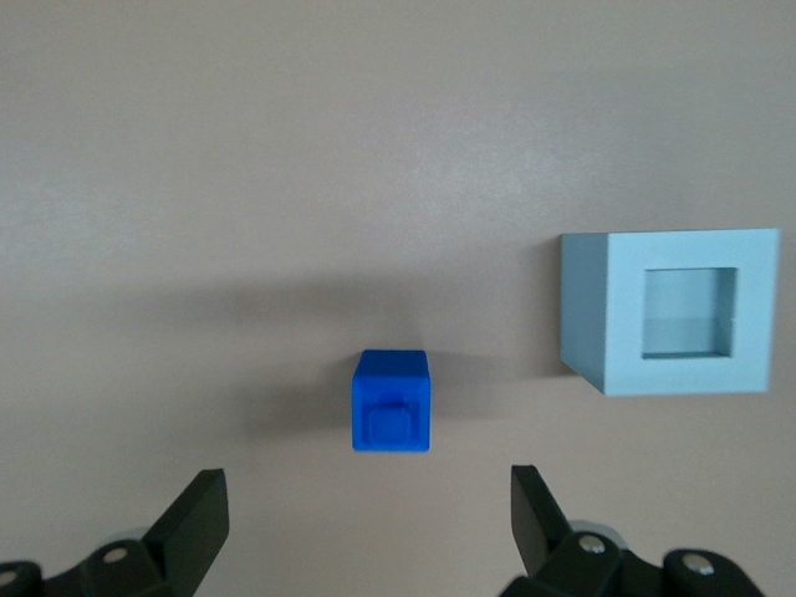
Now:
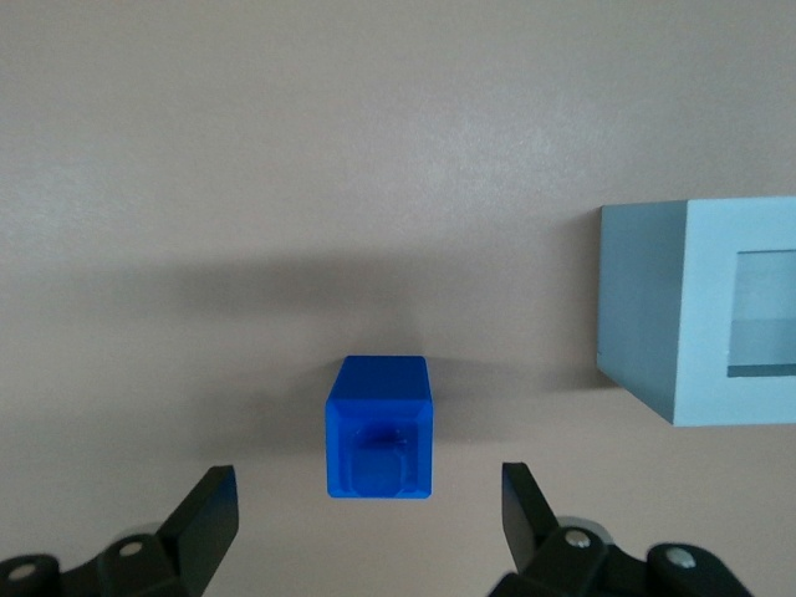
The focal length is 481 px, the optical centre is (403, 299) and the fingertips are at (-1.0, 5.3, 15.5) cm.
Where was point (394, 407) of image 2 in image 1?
[402, 383]
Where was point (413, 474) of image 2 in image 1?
[416, 433]
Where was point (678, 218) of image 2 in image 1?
[603, 246]
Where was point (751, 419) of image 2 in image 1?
[660, 390]
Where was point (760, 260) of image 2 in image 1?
[667, 276]
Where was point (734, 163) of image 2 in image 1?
[662, 201]
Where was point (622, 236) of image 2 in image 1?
[573, 258]
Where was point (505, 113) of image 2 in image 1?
[486, 163]
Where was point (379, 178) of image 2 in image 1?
[390, 212]
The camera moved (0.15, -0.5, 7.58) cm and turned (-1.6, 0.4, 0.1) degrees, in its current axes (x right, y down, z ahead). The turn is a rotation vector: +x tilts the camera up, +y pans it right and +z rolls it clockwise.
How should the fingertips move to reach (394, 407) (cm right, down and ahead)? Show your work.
Same point in image 1: (402, 383)
Lens distortion: small
With the camera's turn undone = (402, 383) rotated by (1.6, -0.4, -0.1) degrees = (399, 369)
Parallax in y = 369 − 407 = -38 px
Pixels from centre = 369 − 299 = 70 px
Depth = (focal length × move down − pixels from centre × move ahead) / parallax = (481 × (-0.5) − 70 × 7.58) / (-38) = (-240.5 − 530.6) / (-38) = -771.1 / (-38) = 20.3 cm
Right of the camera = (x − centre x) × depth / focal length = (394 − 403) × 20.3 / 481 = -0.4 cm
Down from the camera = (y − centre y) × depth / focal length = (407 − 299) × 20.3 / 481 = 4.6 cm
Offset = (right, down, depth) − fingertips = (-0.4, 4.6, 20.3) − (-1.0, 5.3, 15.5) = (0.6, -0.7, 4.8) cm
Between the fingers? no
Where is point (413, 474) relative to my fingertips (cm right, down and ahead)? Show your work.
Same point in image 1: (416, 433)
Lens distortion: small
With the camera's turn undone = (416, 433) rotated by (1.6, -0.4, -0.1) degrees = (413, 419)
Parallax in y = 419 − 474 = -55 px
Pixels from centre = 419 − 299 = 120 px
Depth = (focal length × move down − pixels from centre × move ahead) / parallax = (481 × (-0.5) − 120 × 7.58) / (-55) = (-240.5 − 909.6) / (-55) = -1150.1 / (-55) = 20.9 cm
Right of the camera = (x − centre x) × depth / focal length = (413 − 403) × 20.9 / 481 = 0.4 cm
Down from the camera = (y − centre y) × depth / focal length = (474 − 299) × 20.9 / 481 = 7.6 cm
Offset = (right, down, depth) − fingertips = (0.4, 7.6, 20.9) − (-1.0, 5.3, 15.5) = (1.4, 2.3, 5.4) cm
Between the fingers? no
